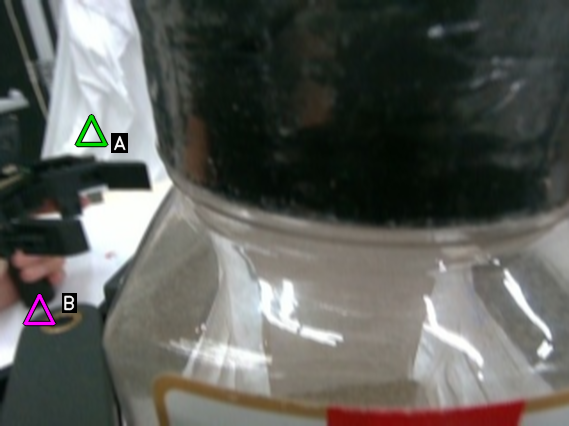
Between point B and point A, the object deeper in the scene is point A.
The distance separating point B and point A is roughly one hundred thirty-nine centimetres.
